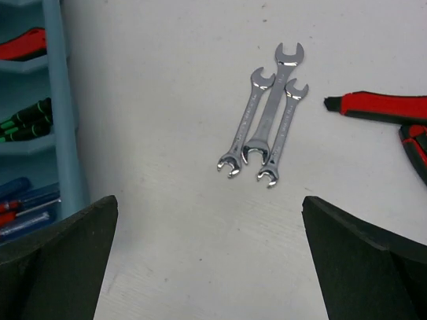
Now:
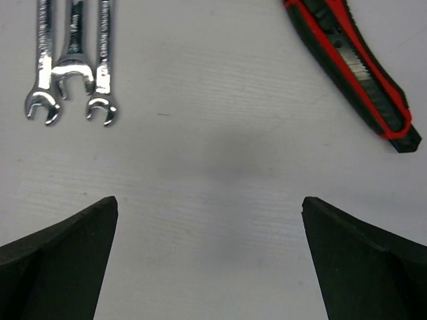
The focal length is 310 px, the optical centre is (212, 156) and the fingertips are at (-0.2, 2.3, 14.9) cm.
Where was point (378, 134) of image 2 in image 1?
out of view
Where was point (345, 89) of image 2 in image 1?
out of view
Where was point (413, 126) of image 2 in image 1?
out of view
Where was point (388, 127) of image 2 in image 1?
out of view
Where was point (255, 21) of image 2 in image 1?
[380, 147]
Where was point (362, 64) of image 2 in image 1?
out of view
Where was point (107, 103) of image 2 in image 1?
[273, 173]
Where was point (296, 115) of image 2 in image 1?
[404, 213]
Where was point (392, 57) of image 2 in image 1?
out of view
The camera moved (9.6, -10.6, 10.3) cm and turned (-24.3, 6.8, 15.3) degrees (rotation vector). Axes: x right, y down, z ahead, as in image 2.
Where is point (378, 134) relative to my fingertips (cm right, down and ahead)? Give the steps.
Match in image 1: out of view, so can't triangulate
Depth ≈ 23.7 cm
Right of the camera = (x - centre x) · depth / focal length = (378 - 212) · 23.7 / 310 = 12.7 cm
Down from the camera = (y - centre y) · depth / focal length = (134 - 156) · 23.7 / 310 = -1.7 cm
Offset = (right, down, depth) - fingertips = (12.7, -1.7, 23.7) - (-0.2, 2.3, 14.9) = (12.9, -4.0, 8.8) cm
Between the fingers? no
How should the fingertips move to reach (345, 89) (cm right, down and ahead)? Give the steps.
Match in image 1: out of view, so can't triangulate
Depth ≈ 22.8 cm
Right of the camera = (x - centre x) · depth / focal length = (345 - 212) · 22.8 / 310 = 9.8 cm
Down from the camera = (y - centre y) · depth / focal length = (89 - 156) · 22.8 / 310 = -4.9 cm
Offset = (right, down, depth) - fingertips = (9.8, -4.9, 22.8) - (-0.2, 2.3, 14.9) = (10.0, -7.2, 7.9) cm
Between the fingers? no
